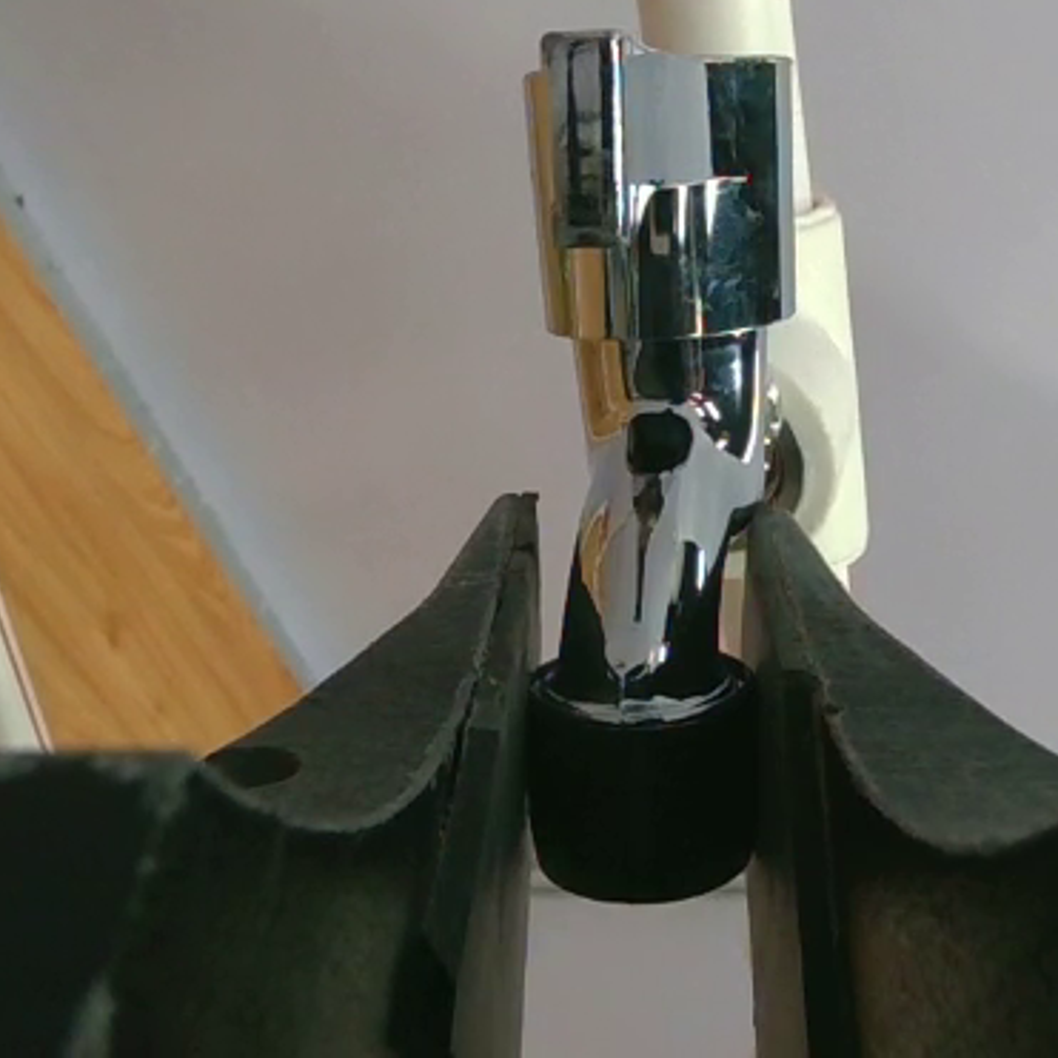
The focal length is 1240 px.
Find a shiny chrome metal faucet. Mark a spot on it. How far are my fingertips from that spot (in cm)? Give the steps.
Where the fingertips would meet: at (649, 530), depth ≈ 14.9 cm
Shiny chrome metal faucet: at (660, 129), depth ≈ 11.5 cm
Forward = object depth − fingertip depth = 11.5 − 14.9 = -3.4 cm
Right of the fingertips ≈ 0.1 cm
Down from the fingertips ≈ -4.1 cm
Distance = √(forward² + right² + down²) = √((-3.4)² + 0.1² + (-4.1)²) = 5.3 cm
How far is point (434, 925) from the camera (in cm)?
6.4
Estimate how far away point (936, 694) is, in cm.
9.2
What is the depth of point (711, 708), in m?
0.12
